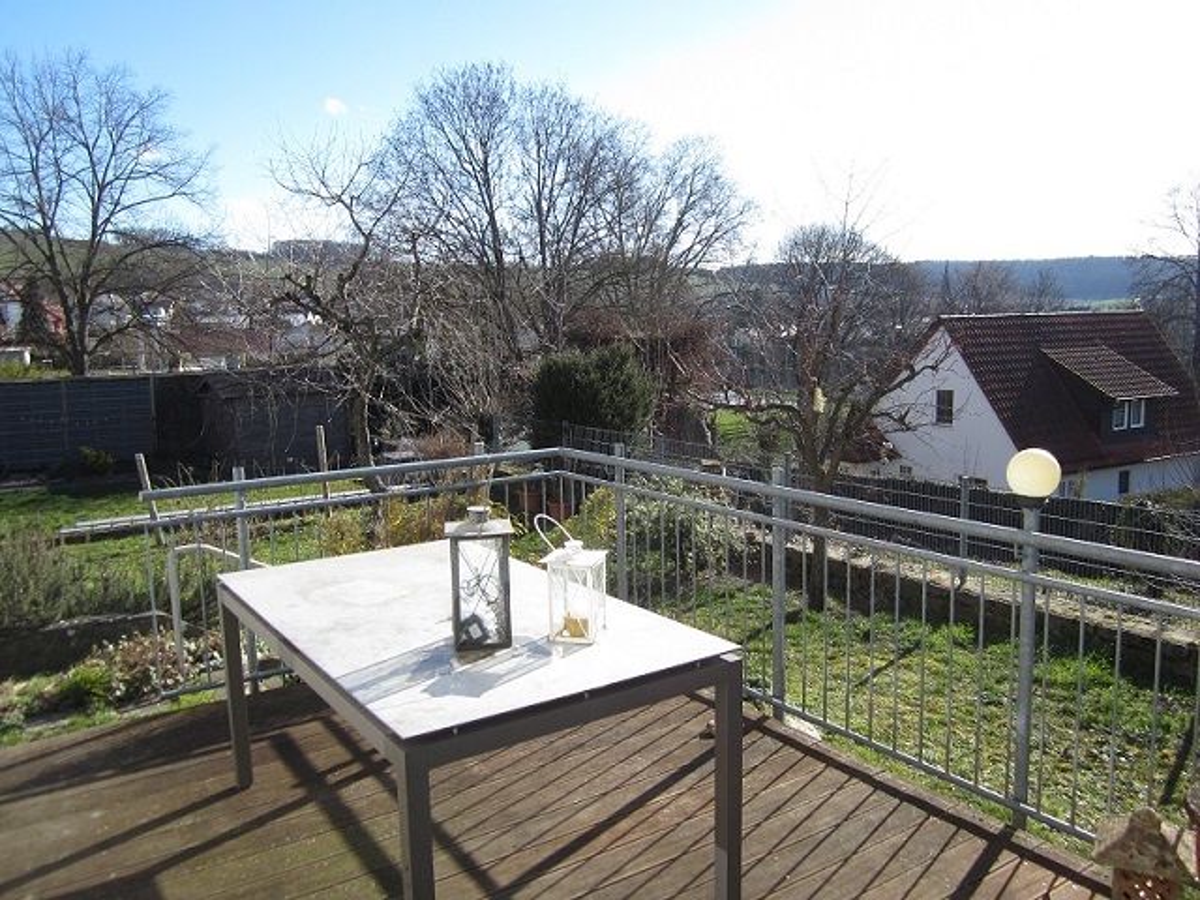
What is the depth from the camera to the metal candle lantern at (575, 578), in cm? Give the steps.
Edge pixels: (551, 516), (568, 643)
Actual size across the view ~ 31.9 cm
Size in the image = sqrt((568 - 551)**2 + (643 - 516)**2) = 128 px
Focal length ~ 900 px
Depth = focal length * actual size / size in the image = 900 * 31.9 / 128 = 224.3 cm
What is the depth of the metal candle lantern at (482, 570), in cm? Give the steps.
Edge pixels: (476, 505), (488, 651)
Actual size across the view ~ 35.5 cm
Size in the image = sqrt((488 - 476)**2 + (651 - 505)**2) = 146 px
Depth = focal length * actual size / size in the image = 900 * 35.5 / 146 = 218.8 cm
